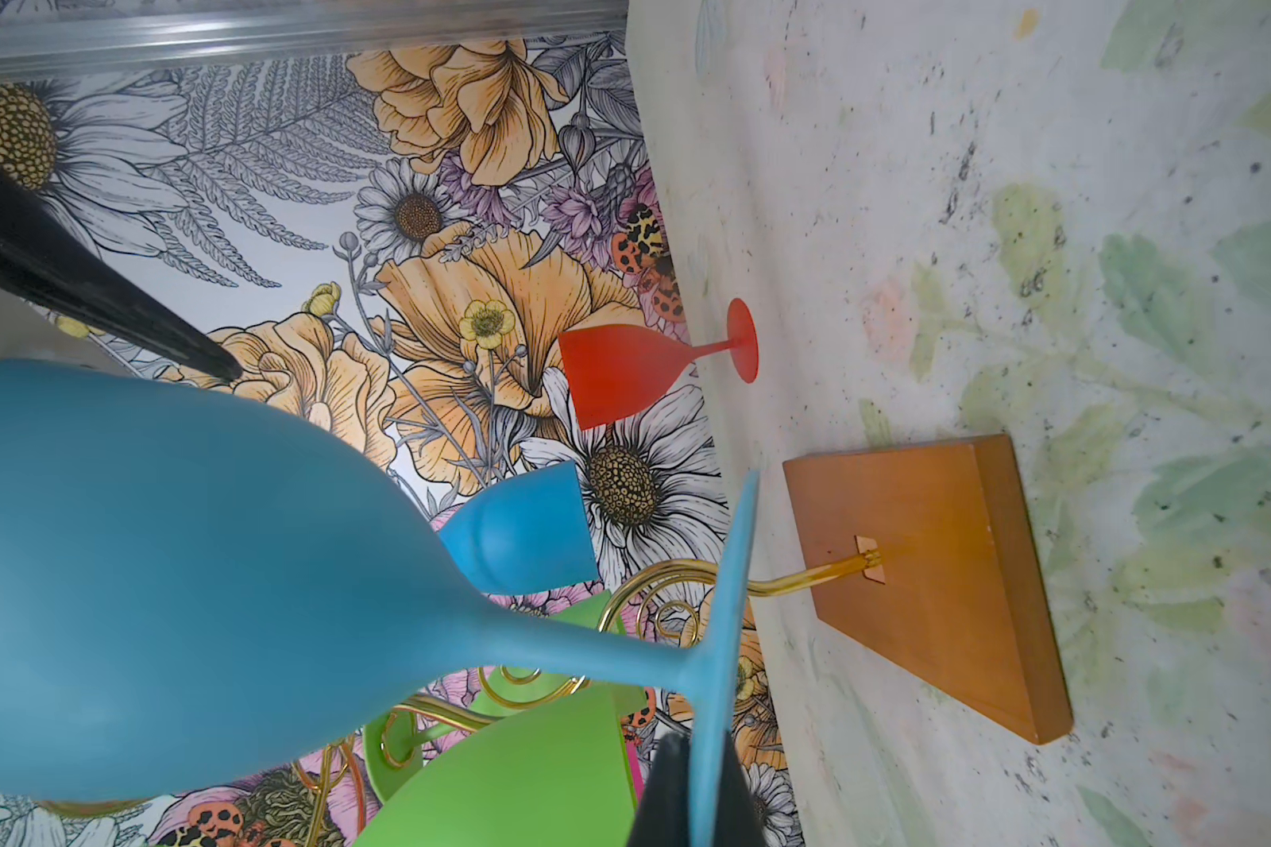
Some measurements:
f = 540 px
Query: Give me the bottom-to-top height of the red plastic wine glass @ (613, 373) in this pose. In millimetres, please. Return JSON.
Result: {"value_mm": 155}
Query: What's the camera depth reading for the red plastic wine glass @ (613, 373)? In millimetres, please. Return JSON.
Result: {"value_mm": 445}
